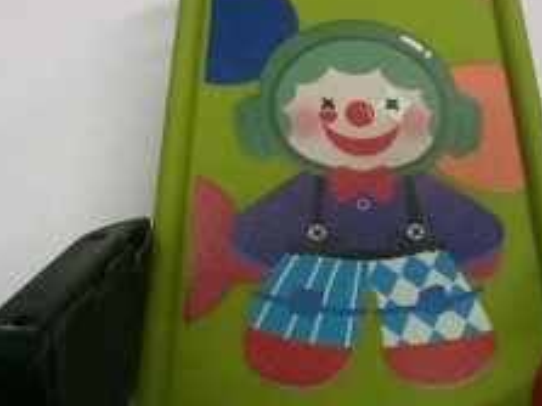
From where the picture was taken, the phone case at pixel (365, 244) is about 86 mm away.
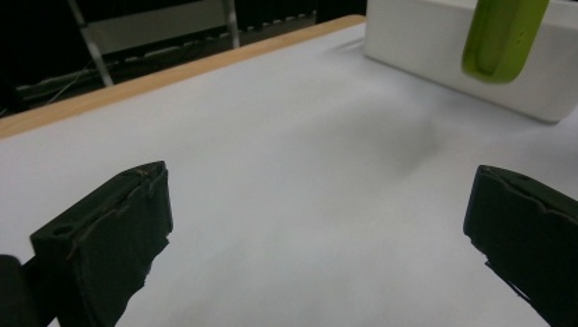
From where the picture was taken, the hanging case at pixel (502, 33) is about 196 mm away.
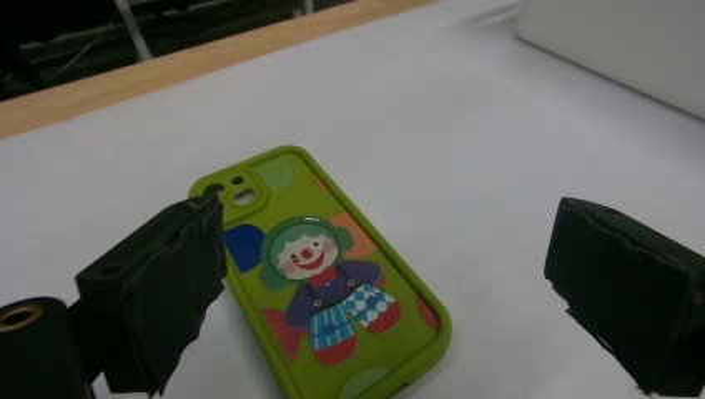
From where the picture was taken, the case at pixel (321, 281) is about 168 mm away.
